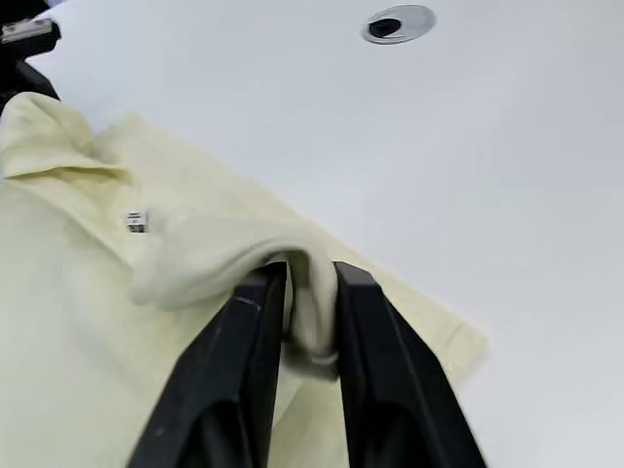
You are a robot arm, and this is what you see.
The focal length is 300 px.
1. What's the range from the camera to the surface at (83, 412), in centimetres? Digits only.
15.7
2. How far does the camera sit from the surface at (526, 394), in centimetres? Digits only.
12.3
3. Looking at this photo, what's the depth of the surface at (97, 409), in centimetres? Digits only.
15.6
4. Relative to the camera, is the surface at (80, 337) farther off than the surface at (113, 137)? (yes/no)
No
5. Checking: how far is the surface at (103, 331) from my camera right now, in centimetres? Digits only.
17.2
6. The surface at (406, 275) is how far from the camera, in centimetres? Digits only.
15.8
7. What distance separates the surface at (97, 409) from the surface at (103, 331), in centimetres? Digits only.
4.1
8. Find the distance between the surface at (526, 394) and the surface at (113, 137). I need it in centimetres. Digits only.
33.4
